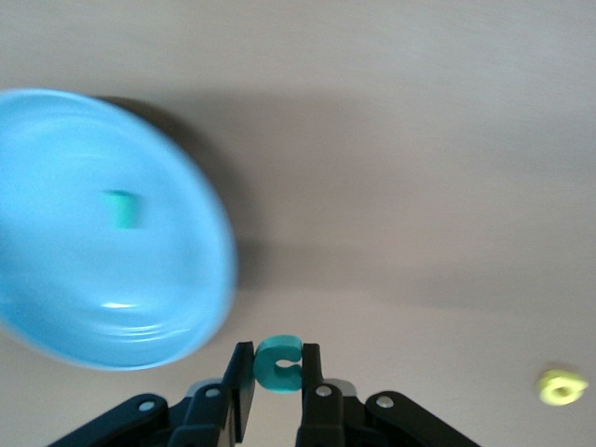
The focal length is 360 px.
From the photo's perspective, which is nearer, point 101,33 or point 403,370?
point 101,33

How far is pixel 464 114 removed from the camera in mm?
203

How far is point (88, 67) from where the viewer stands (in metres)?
0.212

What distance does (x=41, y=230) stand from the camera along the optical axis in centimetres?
25.3

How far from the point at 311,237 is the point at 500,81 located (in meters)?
0.141

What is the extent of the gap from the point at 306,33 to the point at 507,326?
0.236 meters

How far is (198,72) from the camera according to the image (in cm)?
20.7

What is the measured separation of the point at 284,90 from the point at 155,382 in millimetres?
261

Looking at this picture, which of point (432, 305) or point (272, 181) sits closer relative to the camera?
point (272, 181)

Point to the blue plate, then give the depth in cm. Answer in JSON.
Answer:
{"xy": [102, 279], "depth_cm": 26.6}

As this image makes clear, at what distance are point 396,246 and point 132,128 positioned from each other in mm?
180

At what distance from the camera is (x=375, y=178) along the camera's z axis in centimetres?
22.2

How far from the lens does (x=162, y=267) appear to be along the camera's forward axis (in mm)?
256

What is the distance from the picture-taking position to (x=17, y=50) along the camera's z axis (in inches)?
8.35

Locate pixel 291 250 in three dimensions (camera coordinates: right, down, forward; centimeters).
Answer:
(-0.6, 1.6, 24.7)

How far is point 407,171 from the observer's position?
219 millimetres

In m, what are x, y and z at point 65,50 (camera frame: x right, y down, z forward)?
(-0.138, -0.104, 0.210)
